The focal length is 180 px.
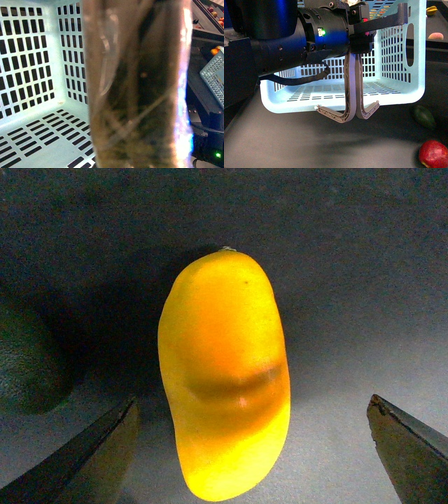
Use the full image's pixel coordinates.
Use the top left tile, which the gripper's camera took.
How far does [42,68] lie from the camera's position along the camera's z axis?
34.0 centimetres

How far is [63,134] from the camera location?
307 millimetres

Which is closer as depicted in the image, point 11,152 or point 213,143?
point 11,152

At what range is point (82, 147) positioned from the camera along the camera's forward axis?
0.284m

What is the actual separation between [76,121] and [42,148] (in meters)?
0.073

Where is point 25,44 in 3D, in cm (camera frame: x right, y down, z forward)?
(-14.3, -6.5, 30.5)

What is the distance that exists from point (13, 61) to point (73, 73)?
9.9 centimetres

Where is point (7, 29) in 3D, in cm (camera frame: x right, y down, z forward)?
(-15.9, -8.3, 27.8)

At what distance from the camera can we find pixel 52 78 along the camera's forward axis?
0.360 meters

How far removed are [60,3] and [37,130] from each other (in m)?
0.215

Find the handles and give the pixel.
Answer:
(136,83)

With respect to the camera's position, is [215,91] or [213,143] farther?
[215,91]

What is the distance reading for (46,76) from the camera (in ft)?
1.150

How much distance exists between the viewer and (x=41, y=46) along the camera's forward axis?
32.6 cm

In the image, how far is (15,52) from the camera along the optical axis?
0.296m

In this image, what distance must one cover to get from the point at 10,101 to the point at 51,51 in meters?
0.111

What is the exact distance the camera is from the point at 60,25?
324 mm

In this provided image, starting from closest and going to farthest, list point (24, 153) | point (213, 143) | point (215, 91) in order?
point (24, 153), point (213, 143), point (215, 91)
